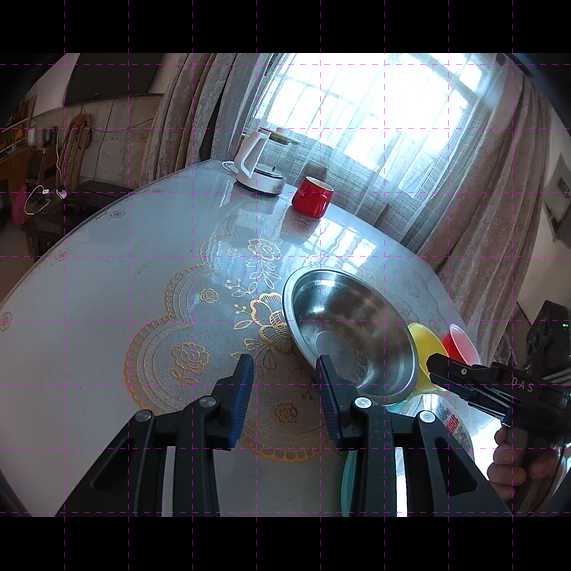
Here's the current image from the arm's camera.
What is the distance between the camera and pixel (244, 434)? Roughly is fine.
6 inches
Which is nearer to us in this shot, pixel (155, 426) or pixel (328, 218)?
Pixel (155, 426)
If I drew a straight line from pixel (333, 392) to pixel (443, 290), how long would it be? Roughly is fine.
32 inches
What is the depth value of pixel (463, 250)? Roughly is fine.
29 inches
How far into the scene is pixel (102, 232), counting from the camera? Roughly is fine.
9 inches
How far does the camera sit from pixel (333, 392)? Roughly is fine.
3 inches
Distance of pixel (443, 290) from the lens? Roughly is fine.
26 inches
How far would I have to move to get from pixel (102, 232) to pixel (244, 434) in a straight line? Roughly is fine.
12 inches
